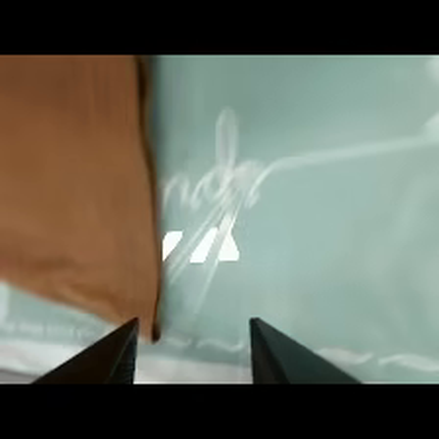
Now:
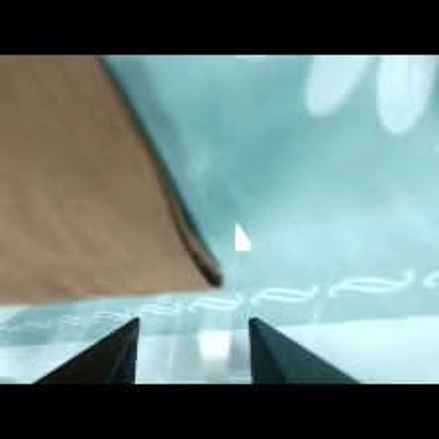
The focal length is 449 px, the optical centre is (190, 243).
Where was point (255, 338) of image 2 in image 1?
on the gripper
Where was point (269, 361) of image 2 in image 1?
on the gripper
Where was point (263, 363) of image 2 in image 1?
on the gripper
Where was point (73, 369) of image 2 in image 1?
on the gripper
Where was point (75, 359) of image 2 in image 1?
on the gripper
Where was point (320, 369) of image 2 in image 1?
on the gripper
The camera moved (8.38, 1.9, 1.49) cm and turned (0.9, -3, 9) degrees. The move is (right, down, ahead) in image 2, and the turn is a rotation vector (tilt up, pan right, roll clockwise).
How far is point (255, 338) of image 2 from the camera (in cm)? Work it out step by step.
Same point in image 1: it moves with the camera, so can't triangulate
Estimated depth ≈ 17.9 cm
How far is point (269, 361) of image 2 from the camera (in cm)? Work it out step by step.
Same point in image 1: it moves with the camera, so can't triangulate
Estimated depth ≈ 16.2 cm
